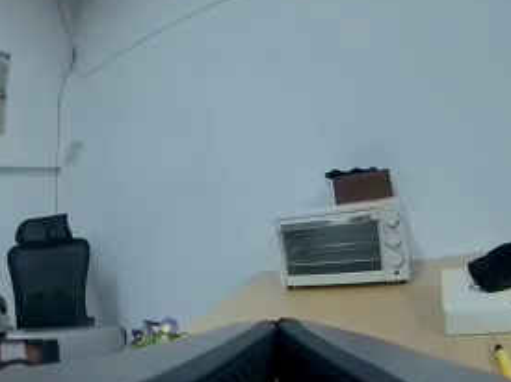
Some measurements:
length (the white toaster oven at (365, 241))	40.5 centimetres
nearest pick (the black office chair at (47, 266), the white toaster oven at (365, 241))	the white toaster oven
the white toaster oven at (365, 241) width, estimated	25.3 centimetres
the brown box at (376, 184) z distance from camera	91.9 centimetres
